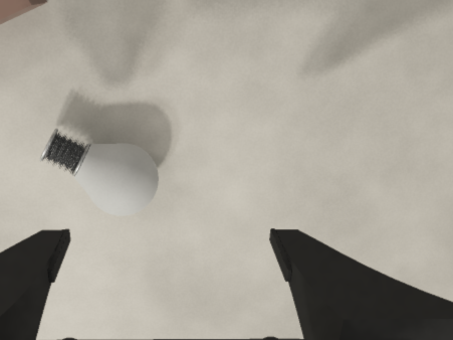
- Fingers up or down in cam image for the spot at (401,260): Down
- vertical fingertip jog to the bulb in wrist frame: 0.8 centimeters up
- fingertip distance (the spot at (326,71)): 9.1 centimeters
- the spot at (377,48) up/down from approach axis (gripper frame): 4.7 centimeters up
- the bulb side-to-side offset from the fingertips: 2.2 centimeters to the left
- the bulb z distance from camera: 13.9 centimeters
